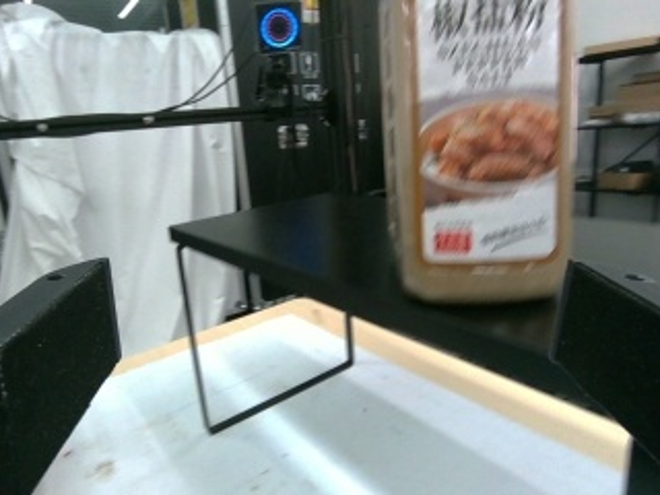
### Point to a jar. If it isn't there, say not visible.
x=485, y=145

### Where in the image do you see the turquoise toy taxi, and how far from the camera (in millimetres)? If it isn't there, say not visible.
not visible

